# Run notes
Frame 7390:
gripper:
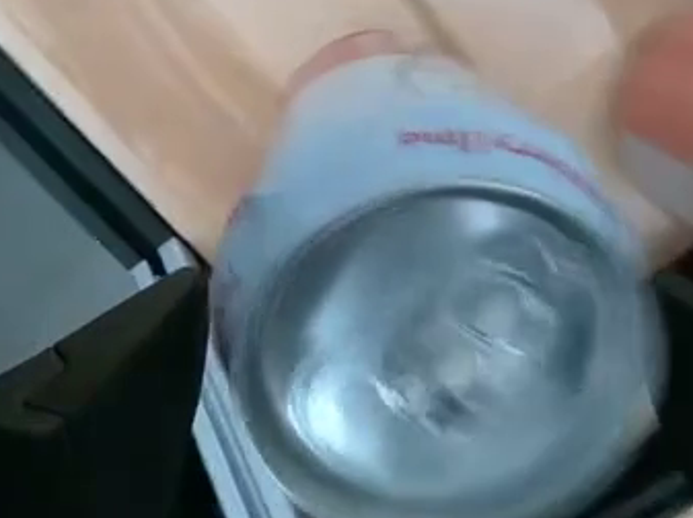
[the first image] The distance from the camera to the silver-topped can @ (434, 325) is 88 mm.
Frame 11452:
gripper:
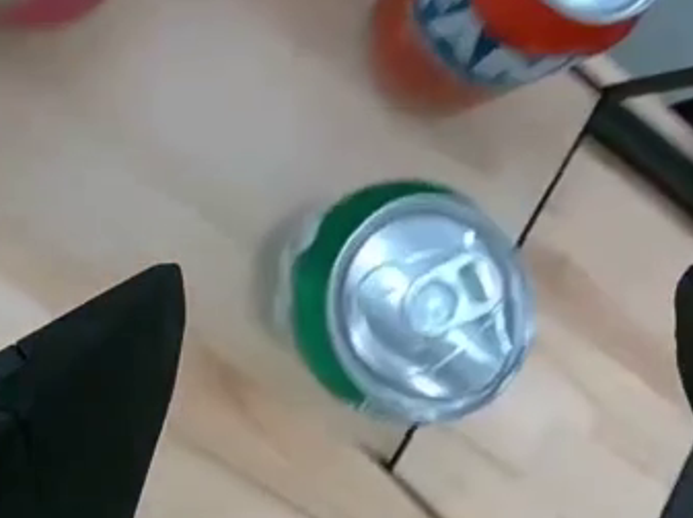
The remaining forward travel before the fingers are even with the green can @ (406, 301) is 61 mm.
